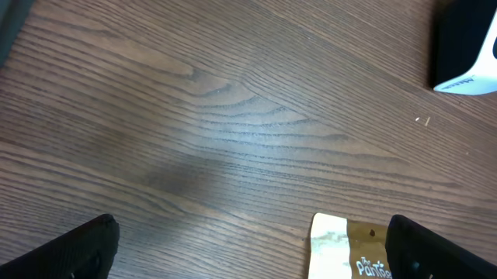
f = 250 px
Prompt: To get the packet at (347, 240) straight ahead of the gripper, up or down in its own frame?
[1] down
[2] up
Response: 1

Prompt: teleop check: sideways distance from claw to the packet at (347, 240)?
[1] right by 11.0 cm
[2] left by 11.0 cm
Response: 1

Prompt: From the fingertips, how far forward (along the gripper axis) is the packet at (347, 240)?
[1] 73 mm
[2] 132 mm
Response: 2

